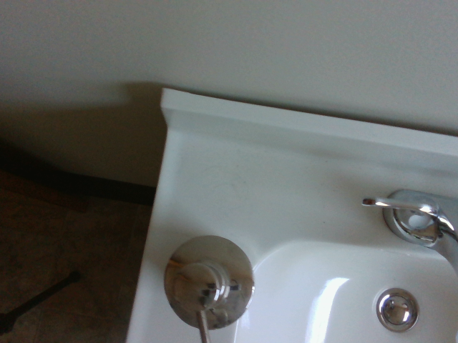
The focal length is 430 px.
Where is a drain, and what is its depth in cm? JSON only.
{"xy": [396, 305], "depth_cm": 51.6}
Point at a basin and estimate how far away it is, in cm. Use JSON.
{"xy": [270, 180], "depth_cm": 49.2}
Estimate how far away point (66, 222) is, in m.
1.403
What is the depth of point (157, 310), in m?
0.467
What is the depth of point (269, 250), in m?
0.479
